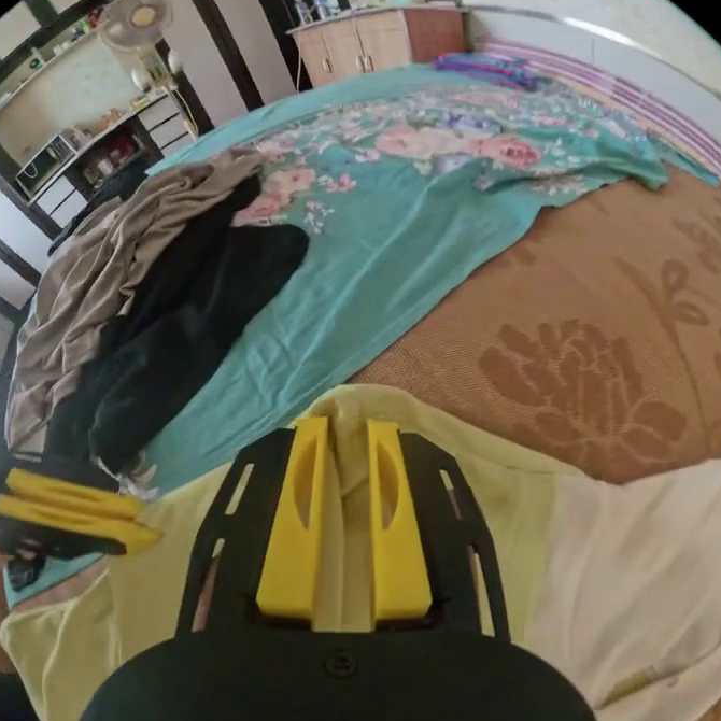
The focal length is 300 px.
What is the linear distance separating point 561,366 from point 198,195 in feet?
1.707

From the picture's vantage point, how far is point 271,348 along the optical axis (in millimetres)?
292

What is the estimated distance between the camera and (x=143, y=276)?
343mm

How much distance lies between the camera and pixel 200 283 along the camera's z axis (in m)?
0.337

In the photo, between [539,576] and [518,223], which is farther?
[518,223]

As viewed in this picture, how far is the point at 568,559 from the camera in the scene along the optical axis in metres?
0.151

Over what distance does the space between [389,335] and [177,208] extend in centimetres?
37.7

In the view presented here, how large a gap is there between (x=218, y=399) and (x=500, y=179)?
443 mm

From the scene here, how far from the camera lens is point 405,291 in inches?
11.61

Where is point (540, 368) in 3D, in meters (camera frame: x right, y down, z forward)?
(0.151, 0.001, 0.233)

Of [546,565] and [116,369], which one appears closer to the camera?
[546,565]

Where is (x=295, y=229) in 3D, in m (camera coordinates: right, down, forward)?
(-0.078, -0.165, 0.363)

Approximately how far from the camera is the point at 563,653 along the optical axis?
115mm

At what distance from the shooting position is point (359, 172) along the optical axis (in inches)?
16.33

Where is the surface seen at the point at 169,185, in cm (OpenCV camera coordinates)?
(-29.3, -29.9, 39.7)

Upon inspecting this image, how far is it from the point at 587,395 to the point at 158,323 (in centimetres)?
43.9

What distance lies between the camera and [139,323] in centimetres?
31.5

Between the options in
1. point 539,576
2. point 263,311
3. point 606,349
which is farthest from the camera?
point 263,311

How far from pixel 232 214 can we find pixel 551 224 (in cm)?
42.8

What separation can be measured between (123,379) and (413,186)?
41.3 centimetres

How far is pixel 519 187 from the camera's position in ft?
1.159

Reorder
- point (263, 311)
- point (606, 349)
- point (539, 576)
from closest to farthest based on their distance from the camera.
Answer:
point (539, 576)
point (606, 349)
point (263, 311)
